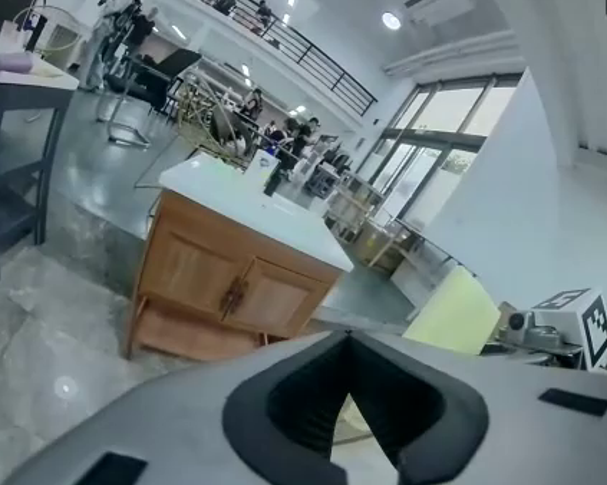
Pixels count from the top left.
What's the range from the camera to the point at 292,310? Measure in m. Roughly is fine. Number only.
0.8

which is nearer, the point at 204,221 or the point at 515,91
point at 204,221

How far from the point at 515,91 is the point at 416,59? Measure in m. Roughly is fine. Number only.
3.3

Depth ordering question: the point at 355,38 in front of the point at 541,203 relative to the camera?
nope

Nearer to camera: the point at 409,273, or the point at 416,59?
point at 409,273

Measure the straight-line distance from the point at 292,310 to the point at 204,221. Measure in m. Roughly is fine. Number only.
0.4

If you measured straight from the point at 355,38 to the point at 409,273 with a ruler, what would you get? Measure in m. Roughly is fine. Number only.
6.8

